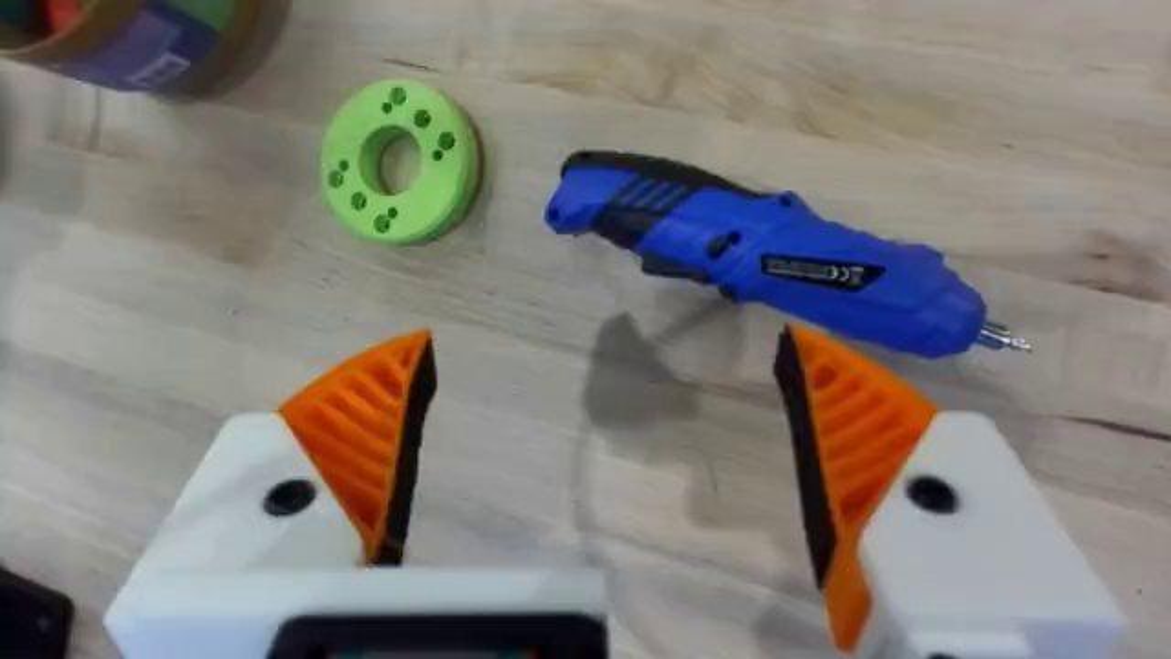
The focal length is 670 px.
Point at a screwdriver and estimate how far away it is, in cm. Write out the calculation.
Location: (718, 235)
Endpoints: (560, 183), (986, 317)
Size in pixels = sqrt((986 - 560)**2 + (317 - 183)**2) = 447 px
Real size ~ 18.7 cm
Depth = focal length * real size / size in pixels = 670 * 18.7 / 447 = 28.0 cm
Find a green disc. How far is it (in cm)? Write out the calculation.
Location: (396, 108)
Endpoints: (399, 79), (399, 242)
Size in pixels = 242 - 79 = 163 px
Real size ~ 8.7 cm
Depth = focal length * real size / size in pixels = 670 * 8.7 / 163 = 35.8 cm
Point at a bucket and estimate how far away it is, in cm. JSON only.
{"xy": [156, 46], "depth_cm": 34.7}
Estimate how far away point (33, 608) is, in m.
0.435
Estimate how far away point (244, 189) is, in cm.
40.4
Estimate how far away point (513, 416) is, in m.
0.367
